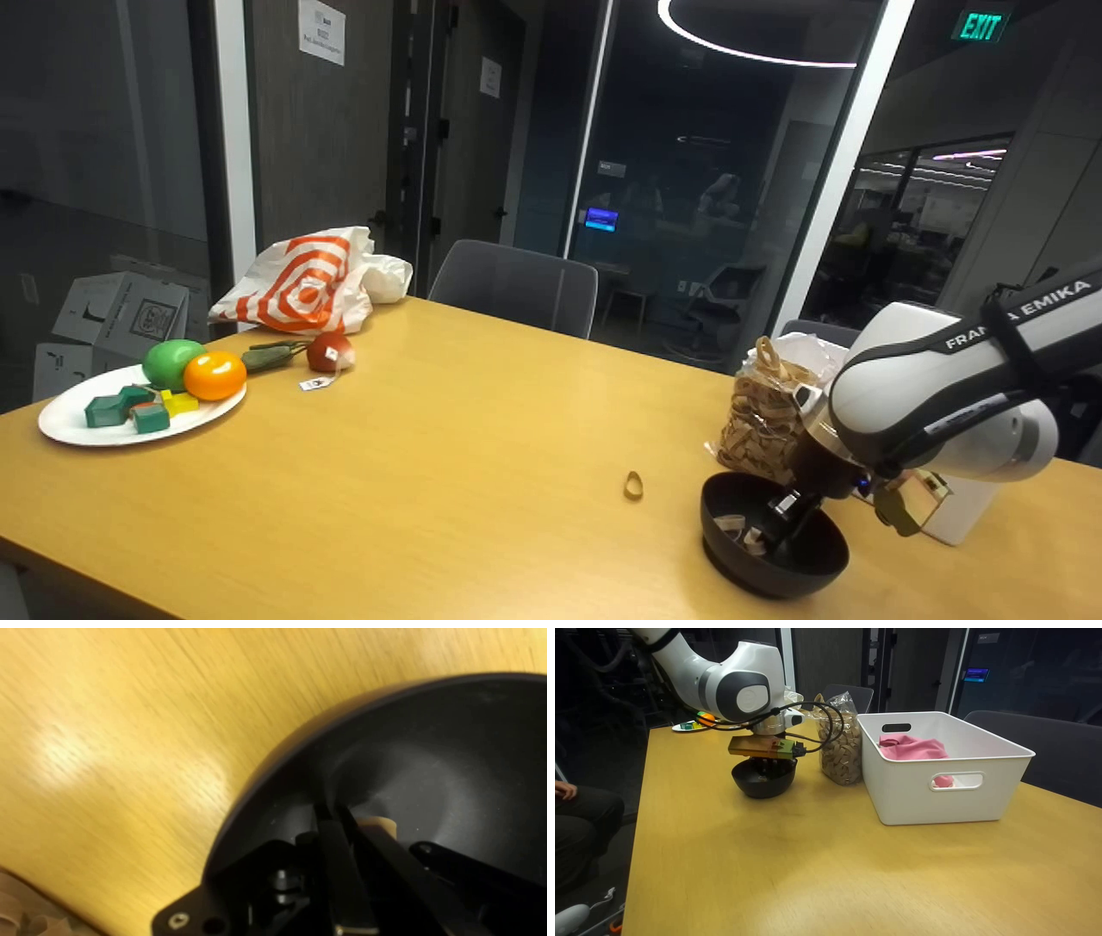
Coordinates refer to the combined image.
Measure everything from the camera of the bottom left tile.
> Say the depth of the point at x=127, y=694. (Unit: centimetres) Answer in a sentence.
The range from the camera to the point at x=127, y=694 is 13.9 centimetres.
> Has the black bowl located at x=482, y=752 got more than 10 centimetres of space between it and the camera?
yes
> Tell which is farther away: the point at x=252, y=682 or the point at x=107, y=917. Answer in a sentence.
Of the point at x=252, y=682 and the point at x=107, y=917, the one with the larger depth is the point at x=107, y=917.
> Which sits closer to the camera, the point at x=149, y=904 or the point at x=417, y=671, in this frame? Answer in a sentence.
Of the point at x=149, y=904 and the point at x=417, y=671, the camera is closer to the point at x=417, y=671.
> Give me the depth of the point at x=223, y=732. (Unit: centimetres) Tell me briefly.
The point at x=223, y=732 sits 14.9 centimetres from the camera.
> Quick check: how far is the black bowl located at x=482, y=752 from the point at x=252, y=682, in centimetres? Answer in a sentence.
Going straight from the black bowl located at x=482, y=752 to the point at x=252, y=682 covers 11.1 centimetres.
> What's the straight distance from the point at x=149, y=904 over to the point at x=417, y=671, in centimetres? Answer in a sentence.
The estimated distance from the point at x=417, y=671 to the point at x=149, y=904 is 19.8 centimetres.
